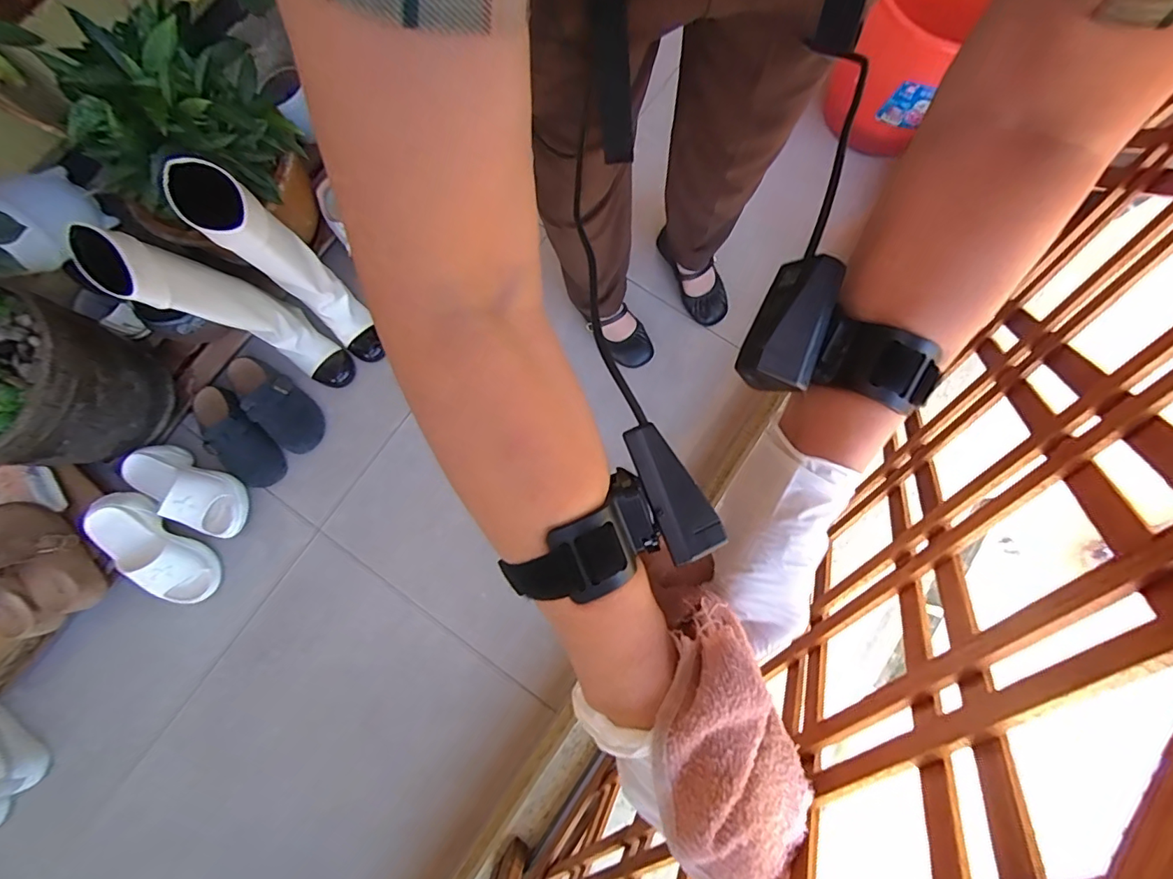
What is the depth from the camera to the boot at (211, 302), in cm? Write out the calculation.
Edges: (71, 248), (354, 365)
Actual span parallel to the image plane ≈ 52.6 cm
Span in the image = √((354 − 71)² + (365 − 248)²) = 306 px
Focal length ≈ 500 px
Distance = focal length × actual span / span in the image = 500 × 52.6 / 306 = 85.9 cm
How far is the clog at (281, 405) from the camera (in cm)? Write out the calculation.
Edges: (230, 363), (319, 444)
Actual span parallel to the image plane ≈ 23.9 cm
Span in the image = √((319 − 230)² + (444 − 363)²) = 120 px
Distance = focal length × actual span / span in the image = 500 × 23.9 / 120 = 99.6 cm
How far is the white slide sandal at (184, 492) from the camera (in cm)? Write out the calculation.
Edges: (125, 458), (245, 524)
Actual span parallel to the image plane ≈ 26.0 cm
Span in the image = √((245 − 125)² + (524 − 458)²) = 137 px
Distance = focal length × actual span / span in the image = 500 × 26.0 / 137 = 94.9 cm
